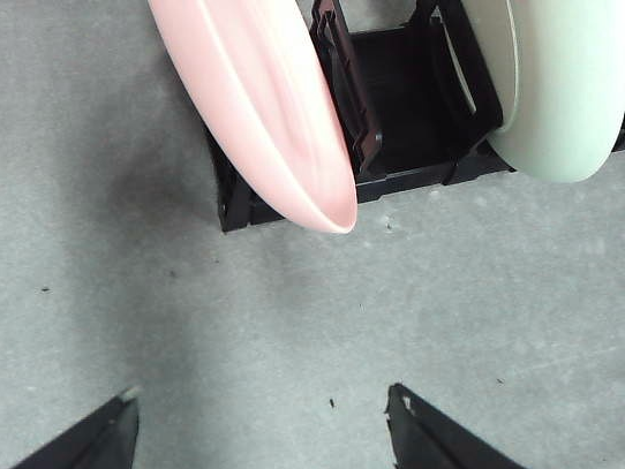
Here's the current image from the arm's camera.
The rack at pixel (400, 104) sits 11.9 inches from the gripper's fingertips.
